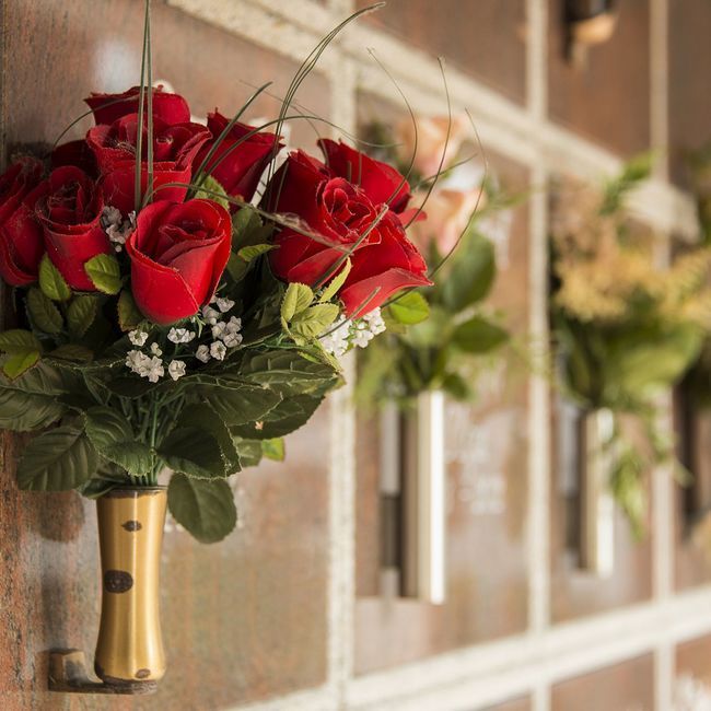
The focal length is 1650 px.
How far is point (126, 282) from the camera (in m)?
0.995
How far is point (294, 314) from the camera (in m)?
0.992
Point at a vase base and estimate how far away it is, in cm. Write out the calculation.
Position in the image: (81, 682)
Edges: (49, 667), (153, 692)
Apparent size = √((153 - 49)² + (692 - 667)²) = 107 px
True size ≈ 7.1 cm
Distance = focal length · true size / apparent size = 1650 · 7.1 / 107 = 109.5 cm
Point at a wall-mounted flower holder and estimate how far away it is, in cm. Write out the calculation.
Position in the image: (414, 500)
Edges: (414, 596), (418, 397)
Apparent size = √((418 - 414)² + (596 - 397)²) = 199 px
True size ≈ 17.2 cm
Distance = focal length · true size / apparent size = 1650 · 17.2 / 199 = 142.6 cm
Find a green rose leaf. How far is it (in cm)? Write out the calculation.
Position in the image: (288, 373)
Edges: (241, 365), (339, 381)
Apparent size = √((339 - 241)² + (381 - 365)²) = 99 px
True size ≈ 6.2 cm
Distance = focal length · true size / apparent size = 1650 · 6.2 / 99 = 103.3 cm
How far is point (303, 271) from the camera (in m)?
1.009
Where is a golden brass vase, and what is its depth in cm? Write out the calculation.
Position in the image: (131, 587)
Edges: (129, 688), (131, 489)
Apparent size = √((131 - 129)² + (688 - 489)²) = 199 px
True size ≈ 12.8 cm
Distance = focal length · true size / apparent size = 1650 · 12.8 / 199 = 106.1 cm
